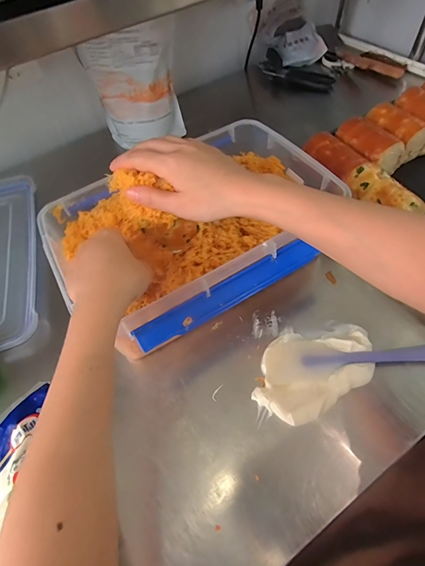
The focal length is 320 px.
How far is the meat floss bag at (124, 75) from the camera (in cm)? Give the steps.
Endpoints: (124, 29), (150, 138)
Real span: about 20.7 cm
Apparent span = sqrt((150 - 124)^2 + (138 - 29)^2) = 112 px
Distance = focal length * real span / apparent span = 320 * 20.7 / 112 = 59.1 cm
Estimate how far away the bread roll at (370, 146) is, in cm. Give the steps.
Endpoints: (344, 121), (402, 162)
Real span: about 11.8 cm
Apparent span = sqrt((402 - 344)^2 + (162 - 121)^2) = 71 px
Distance = focal length * real span / apparent span = 320 * 11.8 / 71 = 53.2 cm
